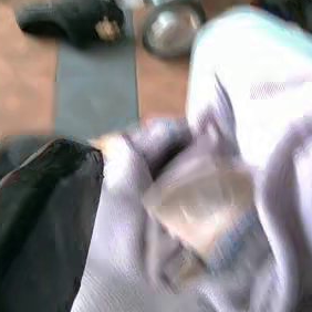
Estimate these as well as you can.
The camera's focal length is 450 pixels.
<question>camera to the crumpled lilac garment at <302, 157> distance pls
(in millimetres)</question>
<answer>Approximately 143 millimetres.</answer>
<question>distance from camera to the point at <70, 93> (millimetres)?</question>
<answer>Its depth is about 952 millimetres.</answer>
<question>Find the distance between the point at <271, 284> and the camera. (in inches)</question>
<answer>Around 5.0 inches.</answer>
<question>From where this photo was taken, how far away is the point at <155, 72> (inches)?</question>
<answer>38.7 inches or so.</answer>
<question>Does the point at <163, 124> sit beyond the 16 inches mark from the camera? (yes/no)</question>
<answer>no</answer>
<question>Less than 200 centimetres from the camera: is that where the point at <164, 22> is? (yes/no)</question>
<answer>yes</answer>
